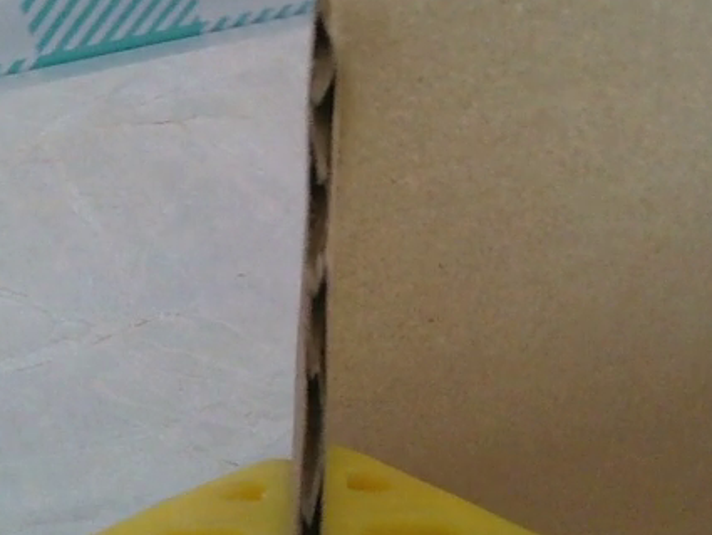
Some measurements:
(1) Checking: how far is pixel (123, 232) from my camera right now?
A. 12.3 cm
B. 26.9 cm
C. 58.7 cm
Solution: B. 26.9 cm
(2) what is distance of pixel (292, 319) to the camera
A. 13.2 cm
B. 25.9 cm
C. 50.7 cm
Solution: B. 25.9 cm
(3) Do you think pixel (247, 170) or pixel (389, 470) is closer to the camera?
A. pixel (247, 170)
B. pixel (389, 470)
Solution: B. pixel (389, 470)
